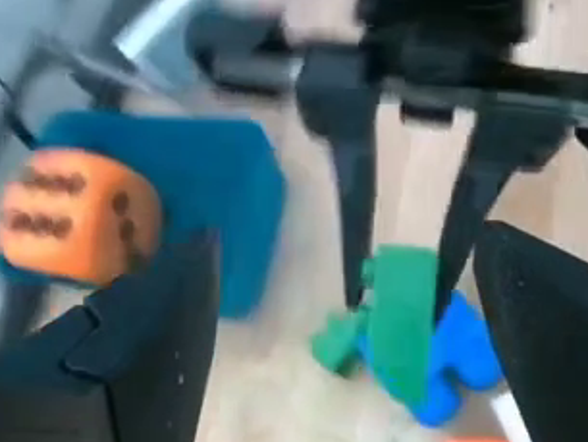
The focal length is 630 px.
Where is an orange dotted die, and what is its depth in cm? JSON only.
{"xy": [78, 230], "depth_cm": 39.1}
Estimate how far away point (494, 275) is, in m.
0.097
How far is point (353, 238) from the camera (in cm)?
21.7
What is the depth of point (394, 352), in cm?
20.7
